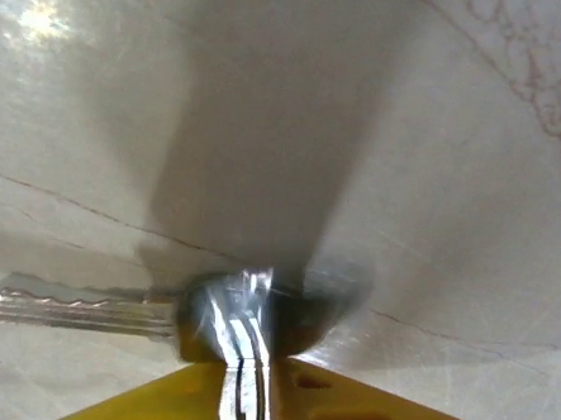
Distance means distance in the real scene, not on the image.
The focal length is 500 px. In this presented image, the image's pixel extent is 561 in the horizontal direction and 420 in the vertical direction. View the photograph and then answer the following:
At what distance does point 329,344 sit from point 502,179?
1.72 inches

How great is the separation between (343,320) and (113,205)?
0.143 ft

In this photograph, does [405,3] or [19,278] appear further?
[19,278]

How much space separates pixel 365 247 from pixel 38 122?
0.153ft

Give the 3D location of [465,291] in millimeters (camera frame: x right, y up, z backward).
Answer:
(29, -13, -80)

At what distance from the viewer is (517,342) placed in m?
0.09

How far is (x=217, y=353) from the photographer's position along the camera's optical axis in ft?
0.29

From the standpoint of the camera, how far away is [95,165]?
0.06m

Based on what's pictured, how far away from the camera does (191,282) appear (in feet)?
0.26

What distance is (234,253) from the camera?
0.242 ft

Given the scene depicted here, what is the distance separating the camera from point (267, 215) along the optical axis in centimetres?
6.8

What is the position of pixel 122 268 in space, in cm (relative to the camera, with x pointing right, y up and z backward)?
(-2.5, -0.9, -7.6)

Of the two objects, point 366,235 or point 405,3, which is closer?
point 405,3

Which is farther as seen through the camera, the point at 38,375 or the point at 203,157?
the point at 38,375

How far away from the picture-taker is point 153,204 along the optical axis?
2.62 inches

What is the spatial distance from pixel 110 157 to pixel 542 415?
10.5 cm

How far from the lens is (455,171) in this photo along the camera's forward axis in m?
0.06
